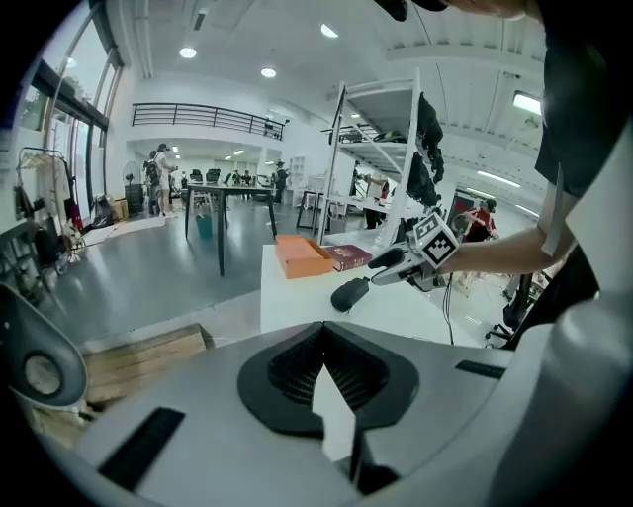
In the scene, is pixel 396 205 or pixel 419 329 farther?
pixel 396 205

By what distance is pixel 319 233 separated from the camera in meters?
1.299

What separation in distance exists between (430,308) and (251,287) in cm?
117.4

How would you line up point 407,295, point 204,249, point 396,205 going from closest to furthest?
point 407,295 → point 396,205 → point 204,249

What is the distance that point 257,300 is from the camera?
1.068 meters

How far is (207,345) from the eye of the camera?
2.692 ft

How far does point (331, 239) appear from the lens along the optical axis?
1.329 metres

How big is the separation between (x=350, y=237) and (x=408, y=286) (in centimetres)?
95.5

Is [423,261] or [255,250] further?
[255,250]

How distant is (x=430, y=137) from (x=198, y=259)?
2.389 metres

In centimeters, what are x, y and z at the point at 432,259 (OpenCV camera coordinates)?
(20.8, 1.7, 23.1)

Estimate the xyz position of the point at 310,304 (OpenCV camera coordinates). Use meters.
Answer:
(-0.022, 0.159, 0.424)

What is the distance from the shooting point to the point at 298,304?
1.369 feet

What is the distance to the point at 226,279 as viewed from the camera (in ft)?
3.780

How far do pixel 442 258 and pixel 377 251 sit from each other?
3.337 ft

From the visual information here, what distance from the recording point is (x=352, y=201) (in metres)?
1.033

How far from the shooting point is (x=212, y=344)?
852 millimetres

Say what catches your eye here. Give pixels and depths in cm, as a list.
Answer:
- case [349, 294]: 41.5 cm
